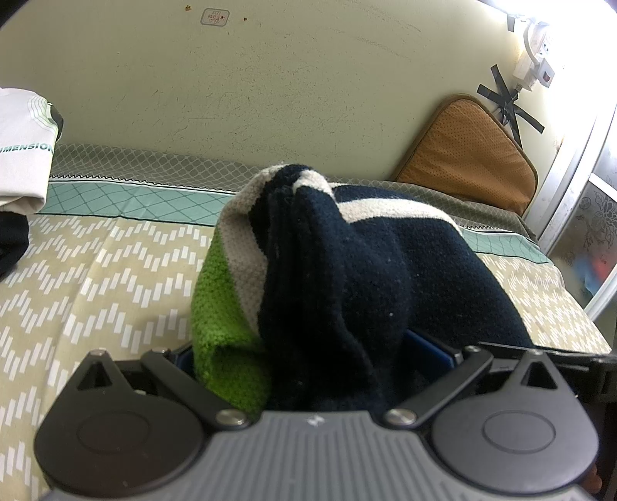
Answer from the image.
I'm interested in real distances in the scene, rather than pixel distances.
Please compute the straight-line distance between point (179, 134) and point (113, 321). Just about 0.298 m.
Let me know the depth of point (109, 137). 0.309 m, roughly.
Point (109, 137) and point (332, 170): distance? I get 0.348 m.
